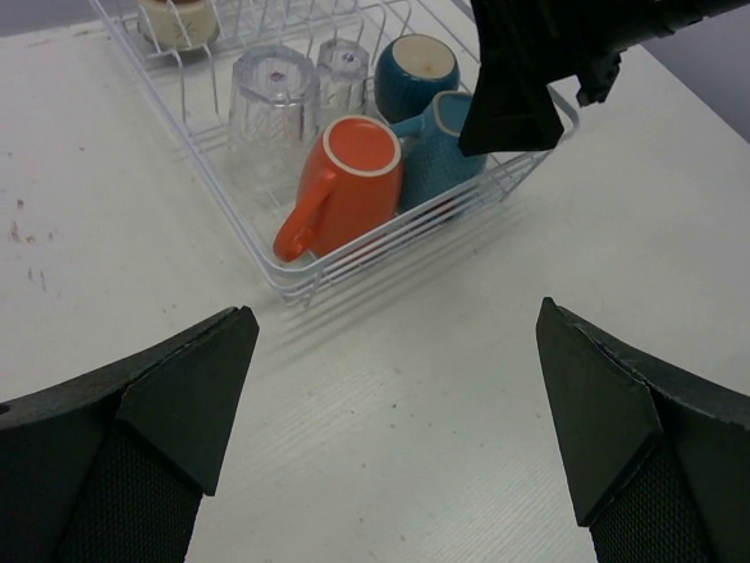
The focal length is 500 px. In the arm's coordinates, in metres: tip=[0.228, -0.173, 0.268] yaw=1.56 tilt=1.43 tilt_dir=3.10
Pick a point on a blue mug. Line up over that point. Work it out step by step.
Blue mug: at (416, 67)
Spot straight below the gripper: (331, 485)
Error right in the picture ≈ 0.042 m
Error up in the picture ≈ 0.349 m
Picture right, in the arm's axes = (cos(yaw), sin(yaw)) = (cos(1.56), sin(1.56)) = (0.011, 1.000)
Picture up, in the arm's axes = (-sin(yaw), cos(yaw)) = (-1.000, 0.011)
Move = error right × picture right + error up × picture up = 0.042 × (0.011, 1.000) + 0.349 × (-1.000, 0.011) = (-0.349, 0.046) m
Target = tip + move = (0.228, -0.173) + (-0.349, 0.046) = (-0.121, -0.127) m
Distance to move = √((-0.349)² + 0.046²) = 0.352 m
Lined up before the move (within 0.02 m)? 0.352 ≥ 0.02, so no
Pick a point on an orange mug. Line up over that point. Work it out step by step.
Orange mug: at (351, 175)
Spot straight below the gripper: (331, 485)
Error right in the picture ≈ -0.011 m, ignoring height (the point only appears right of the landing spot because of the viewpoint)
Error up in the picture ≈ 0.174 m
Picture right, in the arm's axes = (cos(yaw), sin(yaw)) = (cos(1.56), sin(1.56)) = (0.011, 1.000)
Picture up, in the arm's axes = (-sin(yaw), cos(yaw)) = (-1.000, 0.011)
Move = error right × picture right + error up × picture up = -0.011 × (0.011, 1.000) + 0.174 × (-1.000, 0.011) = (-0.174, -0.009) m
Target = tip + move = (0.228, -0.173) + (-0.174, -0.009) = (0.054, -0.182) m
Distance to move = √((-0.174)² + (-0.009)²) = 0.174 m
Lined up before the move (within 0.02 m)? 0.174 ≥ 0.02, so no
